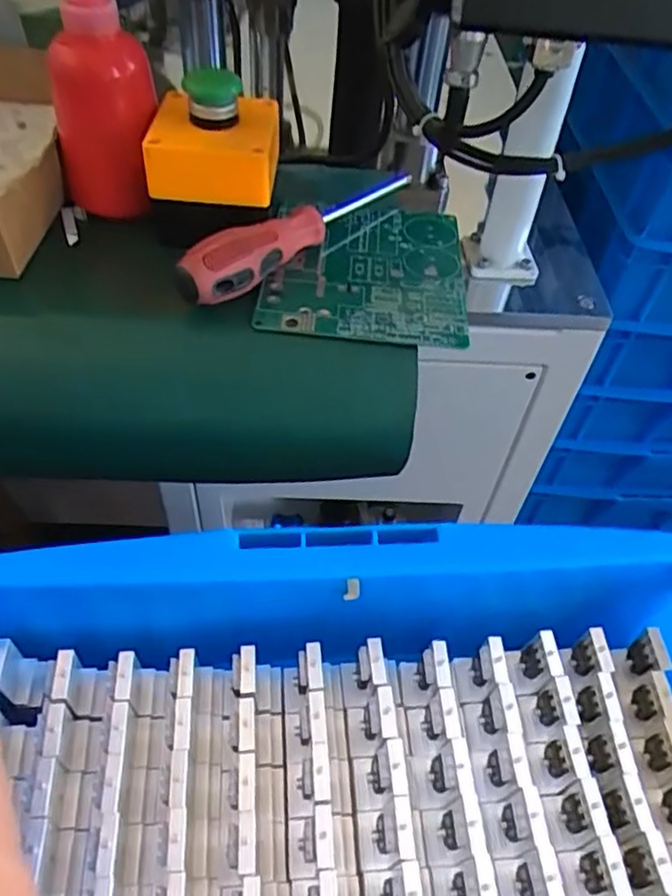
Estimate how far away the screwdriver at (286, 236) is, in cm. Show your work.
Edges: (177, 276), (410, 182)
Actual span parallel to the image plane ≈ 15.5 cm
Span in the image = √((410 - 177)² + (276 - 182)²) = 251 px
Focal length ≈ 660 px
Depth = focal length · actual span / span in the image = 660 · 15.5 / 251 = 40.8 cm
